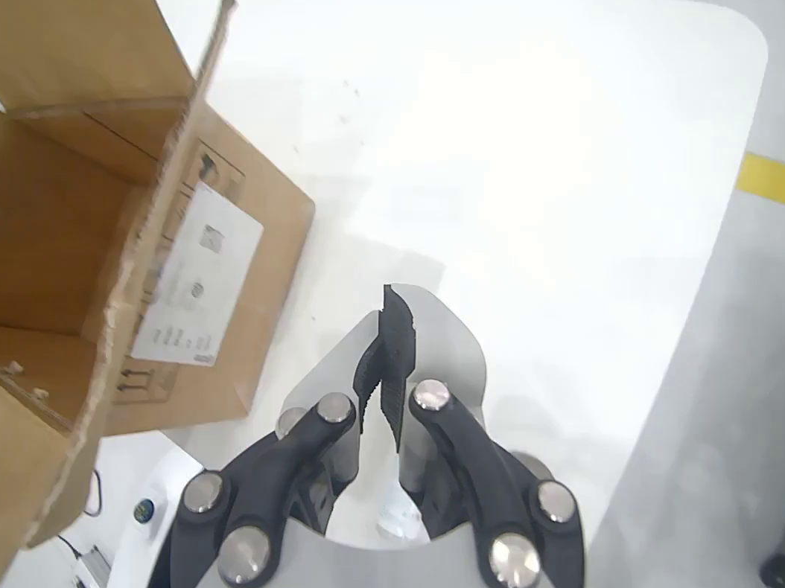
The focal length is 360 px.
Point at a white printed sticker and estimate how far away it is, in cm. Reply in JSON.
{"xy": [196, 285], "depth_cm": 26.3}
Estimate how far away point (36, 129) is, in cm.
36.2
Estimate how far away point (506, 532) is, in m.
0.06
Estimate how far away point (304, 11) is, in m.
0.43
